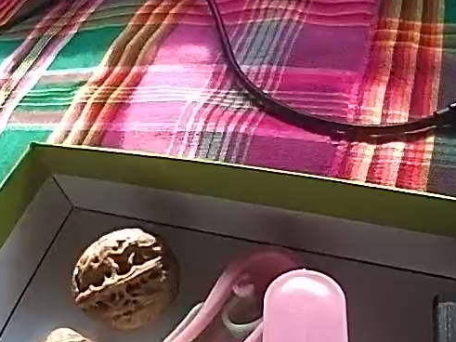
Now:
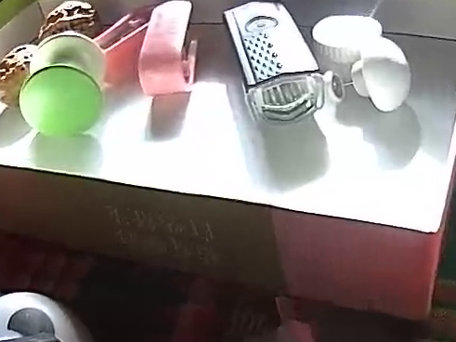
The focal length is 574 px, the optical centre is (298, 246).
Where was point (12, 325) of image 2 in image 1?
out of view
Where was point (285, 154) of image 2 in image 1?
out of view
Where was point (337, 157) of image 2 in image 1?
out of view
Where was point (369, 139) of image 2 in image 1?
out of view
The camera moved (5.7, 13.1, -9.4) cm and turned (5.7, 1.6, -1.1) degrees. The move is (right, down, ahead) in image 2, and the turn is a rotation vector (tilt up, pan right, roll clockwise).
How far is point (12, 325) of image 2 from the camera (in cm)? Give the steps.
Match in image 1: out of view, so can't triangulate
Estimated depth ~ 12.8 cm
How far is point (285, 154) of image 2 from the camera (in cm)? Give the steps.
Match in image 1: out of view, so can't triangulate
Estimated depth ~ 19.2 cm
